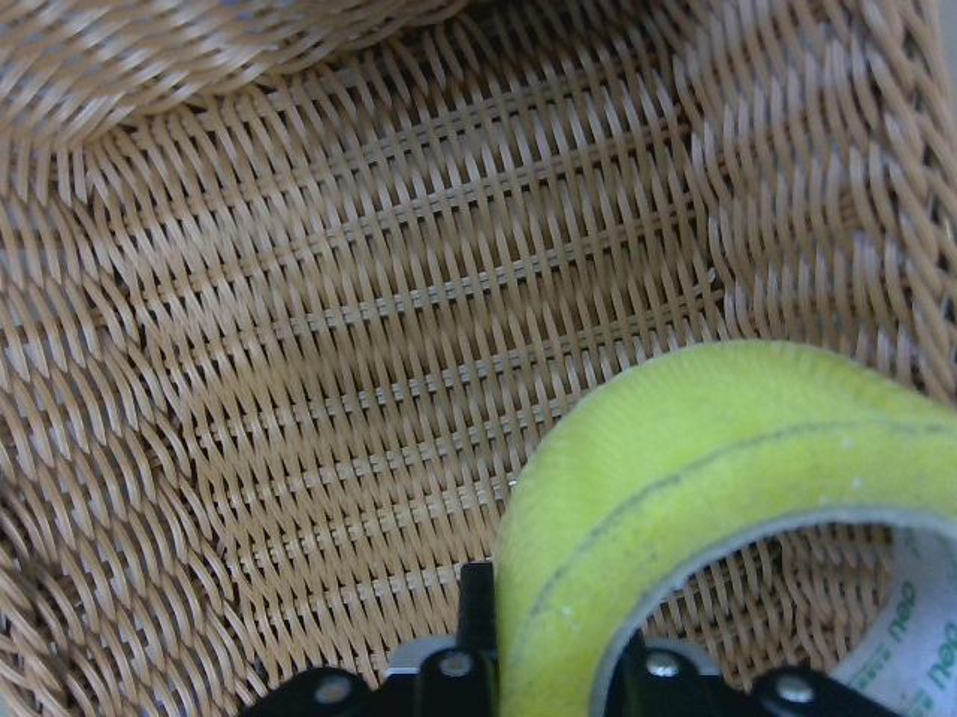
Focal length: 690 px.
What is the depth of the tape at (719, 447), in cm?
11.8
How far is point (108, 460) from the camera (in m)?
0.206
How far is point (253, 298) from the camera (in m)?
0.215
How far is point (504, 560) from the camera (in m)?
0.136
